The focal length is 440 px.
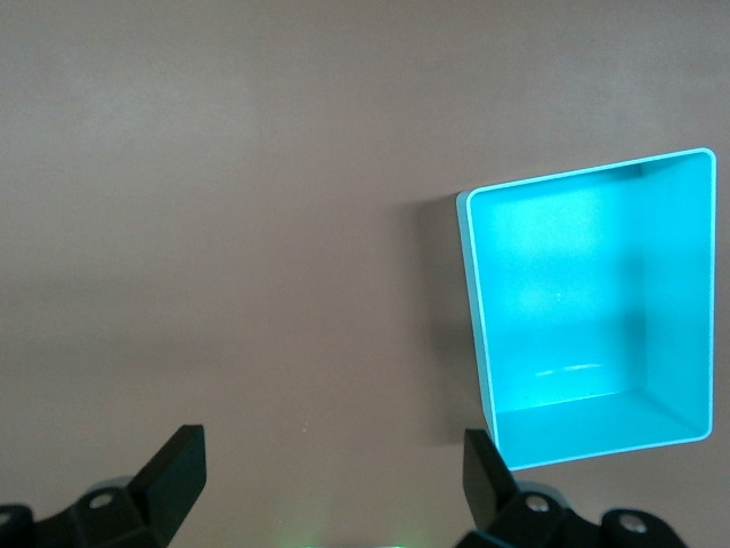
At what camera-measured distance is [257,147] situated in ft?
1.662

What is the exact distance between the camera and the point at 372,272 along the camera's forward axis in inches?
21.45

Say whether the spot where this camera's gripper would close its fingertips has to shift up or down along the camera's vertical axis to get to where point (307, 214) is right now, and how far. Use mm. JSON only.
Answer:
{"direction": "up", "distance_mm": 133}

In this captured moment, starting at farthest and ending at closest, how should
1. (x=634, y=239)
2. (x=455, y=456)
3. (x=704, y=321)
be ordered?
(x=455, y=456)
(x=634, y=239)
(x=704, y=321)

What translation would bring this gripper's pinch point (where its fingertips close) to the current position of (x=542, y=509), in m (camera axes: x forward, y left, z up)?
(-0.063, -0.051, 0.006)

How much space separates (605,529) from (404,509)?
604 mm

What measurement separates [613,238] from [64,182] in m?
0.661

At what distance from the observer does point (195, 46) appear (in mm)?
479

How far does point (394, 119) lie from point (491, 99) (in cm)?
11.2

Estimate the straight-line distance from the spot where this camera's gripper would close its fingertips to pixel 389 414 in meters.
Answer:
0.450

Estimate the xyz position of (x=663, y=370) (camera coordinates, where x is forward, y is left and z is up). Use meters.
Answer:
(0.551, -0.373, -0.119)

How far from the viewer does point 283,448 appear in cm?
60.3

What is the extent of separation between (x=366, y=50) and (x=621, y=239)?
0.377m

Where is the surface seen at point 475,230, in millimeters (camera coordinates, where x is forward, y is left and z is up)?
(534, -130, 55)

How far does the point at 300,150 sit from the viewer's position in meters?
0.508

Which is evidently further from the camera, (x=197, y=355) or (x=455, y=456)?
(x=455, y=456)

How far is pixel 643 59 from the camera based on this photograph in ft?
1.603

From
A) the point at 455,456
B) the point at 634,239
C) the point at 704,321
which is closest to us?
the point at 704,321

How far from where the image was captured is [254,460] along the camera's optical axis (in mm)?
608

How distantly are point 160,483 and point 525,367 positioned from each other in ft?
1.758

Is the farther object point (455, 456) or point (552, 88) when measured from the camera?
point (455, 456)

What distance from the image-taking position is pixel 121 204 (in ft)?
1.707

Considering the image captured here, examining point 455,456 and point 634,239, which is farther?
point 455,456

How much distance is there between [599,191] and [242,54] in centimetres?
44.0

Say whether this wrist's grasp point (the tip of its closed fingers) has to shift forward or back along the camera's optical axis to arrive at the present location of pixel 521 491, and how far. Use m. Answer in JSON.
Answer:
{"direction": "back", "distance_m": 0.049}

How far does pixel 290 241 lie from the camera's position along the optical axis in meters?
0.534

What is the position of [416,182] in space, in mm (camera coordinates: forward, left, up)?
(519, -58, 110)
